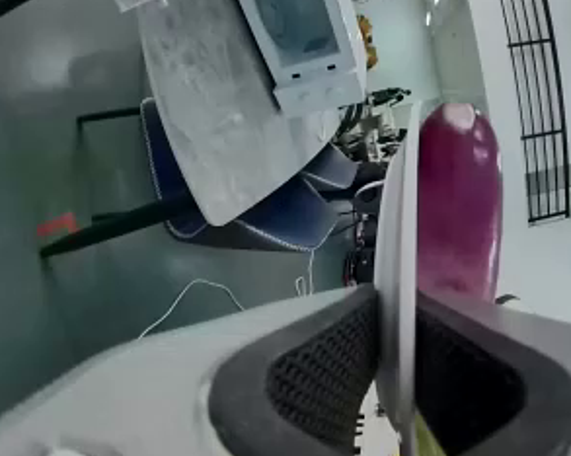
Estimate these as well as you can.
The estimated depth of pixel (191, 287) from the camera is 1.48 m.
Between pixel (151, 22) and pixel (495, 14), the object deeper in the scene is pixel (495, 14).
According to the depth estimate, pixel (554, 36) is 2.38 m from the camera.
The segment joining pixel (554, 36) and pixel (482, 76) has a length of 1.36 m.
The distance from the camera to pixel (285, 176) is 0.81 m.
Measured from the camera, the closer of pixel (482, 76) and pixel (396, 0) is pixel (482, 76).
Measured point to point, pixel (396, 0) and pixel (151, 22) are 6.67 m apart.
